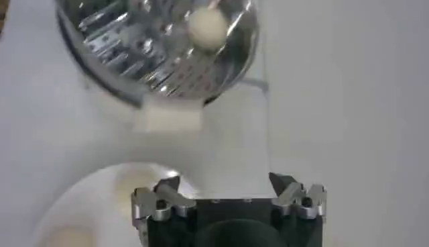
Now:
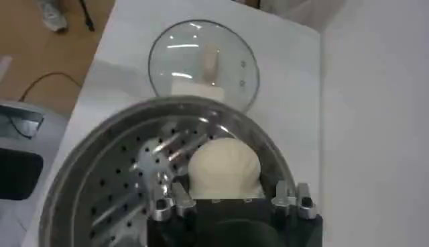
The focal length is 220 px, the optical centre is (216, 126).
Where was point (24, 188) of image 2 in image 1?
out of view
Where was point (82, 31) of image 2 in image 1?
out of view
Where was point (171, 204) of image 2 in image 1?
on the gripper
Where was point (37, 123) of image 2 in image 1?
out of view
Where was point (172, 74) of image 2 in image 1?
out of view
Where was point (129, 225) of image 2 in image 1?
[117, 32]
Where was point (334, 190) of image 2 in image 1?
[275, 58]
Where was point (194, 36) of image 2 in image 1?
out of view
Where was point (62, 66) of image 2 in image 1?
out of view
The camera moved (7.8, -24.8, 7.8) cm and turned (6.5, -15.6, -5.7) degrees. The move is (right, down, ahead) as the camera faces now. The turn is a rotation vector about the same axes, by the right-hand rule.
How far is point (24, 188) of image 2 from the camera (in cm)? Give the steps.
Match in image 1: out of view, so can't triangulate
Estimated depth ≈ 79.1 cm
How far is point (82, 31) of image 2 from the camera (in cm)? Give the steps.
Match in image 1: out of view, so can't triangulate
Estimated depth ≈ 128.0 cm
